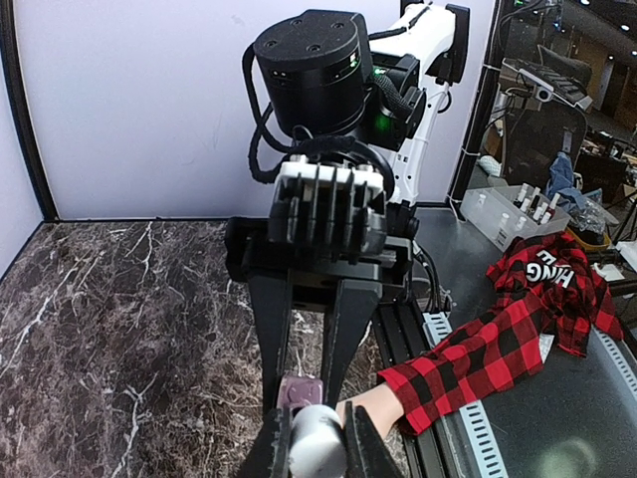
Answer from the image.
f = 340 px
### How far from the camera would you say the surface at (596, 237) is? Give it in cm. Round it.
roughly 106 cm

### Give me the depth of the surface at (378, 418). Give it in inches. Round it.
roughly 14 in

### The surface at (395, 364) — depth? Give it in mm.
roughly 448 mm

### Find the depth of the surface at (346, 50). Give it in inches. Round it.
roughly 6 in

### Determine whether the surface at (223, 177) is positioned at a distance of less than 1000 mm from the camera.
yes

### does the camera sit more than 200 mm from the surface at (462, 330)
yes

